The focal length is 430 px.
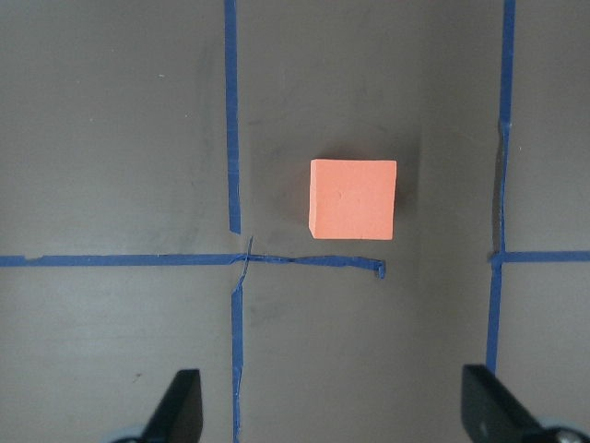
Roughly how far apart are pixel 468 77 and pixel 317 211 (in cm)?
18.2

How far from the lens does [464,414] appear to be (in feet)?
0.473

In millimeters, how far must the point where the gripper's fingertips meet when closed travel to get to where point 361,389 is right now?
268

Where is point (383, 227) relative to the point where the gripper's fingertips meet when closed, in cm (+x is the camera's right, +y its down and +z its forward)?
(5.3, -5.4, 16.2)

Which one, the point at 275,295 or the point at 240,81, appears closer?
the point at 240,81

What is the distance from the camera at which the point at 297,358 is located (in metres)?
0.400

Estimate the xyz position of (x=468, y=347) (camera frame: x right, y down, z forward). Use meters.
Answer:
(0.162, 0.116, 0.400)

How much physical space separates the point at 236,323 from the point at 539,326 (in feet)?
0.926

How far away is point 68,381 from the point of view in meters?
0.399

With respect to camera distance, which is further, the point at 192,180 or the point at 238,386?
the point at 238,386

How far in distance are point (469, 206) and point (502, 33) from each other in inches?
5.84

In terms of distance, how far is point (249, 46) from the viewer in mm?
360

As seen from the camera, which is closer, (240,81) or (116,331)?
(240,81)

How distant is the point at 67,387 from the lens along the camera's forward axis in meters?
0.400

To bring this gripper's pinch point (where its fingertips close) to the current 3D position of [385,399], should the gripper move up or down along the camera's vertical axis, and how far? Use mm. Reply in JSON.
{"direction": "down", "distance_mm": 109}

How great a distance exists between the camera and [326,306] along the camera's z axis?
15.48 inches

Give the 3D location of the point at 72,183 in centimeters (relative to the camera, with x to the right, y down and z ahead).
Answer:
(-19.6, -3.5, 37.4)

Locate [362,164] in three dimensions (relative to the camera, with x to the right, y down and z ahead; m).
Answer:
(0.049, -0.043, 0.316)

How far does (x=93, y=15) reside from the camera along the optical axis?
355 mm

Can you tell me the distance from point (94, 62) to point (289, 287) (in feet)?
0.841

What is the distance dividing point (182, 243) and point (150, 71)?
14.9 centimetres

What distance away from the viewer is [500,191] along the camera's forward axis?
0.380 m

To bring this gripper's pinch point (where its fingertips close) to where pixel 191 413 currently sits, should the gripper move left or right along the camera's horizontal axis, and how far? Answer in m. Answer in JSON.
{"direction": "left", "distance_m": 0.045}

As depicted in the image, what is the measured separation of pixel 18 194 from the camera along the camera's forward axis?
375mm

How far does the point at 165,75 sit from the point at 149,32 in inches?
1.43
